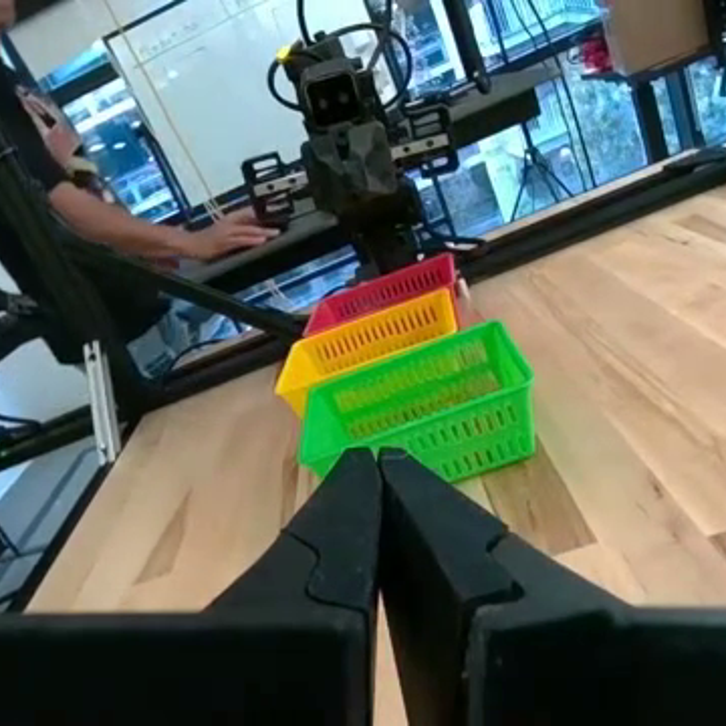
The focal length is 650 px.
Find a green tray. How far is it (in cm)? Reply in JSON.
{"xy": [422, 396], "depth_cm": 49.4}
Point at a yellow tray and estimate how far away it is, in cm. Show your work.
Location: (418, 321)
Edges: (277, 391), (450, 295)
Size in pixels = √((450 − 277)² + (391 − 295)²) = 198 px
Physical size ≈ 17.8 cm
Distance from the camera = focal length × physical size / size in pixels = 650 × 17.8 / 198 = 58.4 cm
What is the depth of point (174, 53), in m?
3.071
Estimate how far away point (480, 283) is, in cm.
72.8
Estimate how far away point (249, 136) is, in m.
3.180
